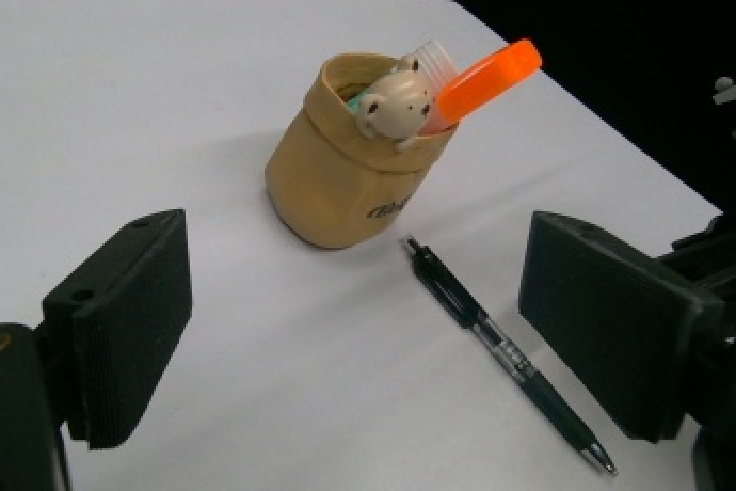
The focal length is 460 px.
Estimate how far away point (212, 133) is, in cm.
27.7
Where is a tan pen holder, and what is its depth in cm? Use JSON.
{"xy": [344, 180], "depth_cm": 21.5}
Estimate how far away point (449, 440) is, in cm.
20.2
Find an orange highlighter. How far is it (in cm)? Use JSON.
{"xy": [504, 69], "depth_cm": 18.6}
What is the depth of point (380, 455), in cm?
18.8
